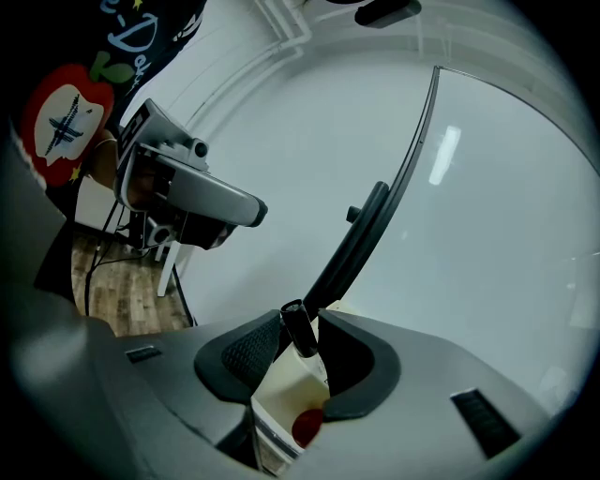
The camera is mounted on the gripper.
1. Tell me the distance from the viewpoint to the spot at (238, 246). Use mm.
485
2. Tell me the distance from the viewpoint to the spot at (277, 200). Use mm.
516
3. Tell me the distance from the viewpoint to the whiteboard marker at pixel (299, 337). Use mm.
96
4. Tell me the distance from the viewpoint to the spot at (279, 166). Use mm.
555
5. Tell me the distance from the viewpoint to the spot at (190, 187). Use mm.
86
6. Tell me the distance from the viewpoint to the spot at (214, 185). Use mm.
90
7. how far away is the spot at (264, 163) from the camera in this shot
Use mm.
600
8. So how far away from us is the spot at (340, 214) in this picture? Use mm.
404
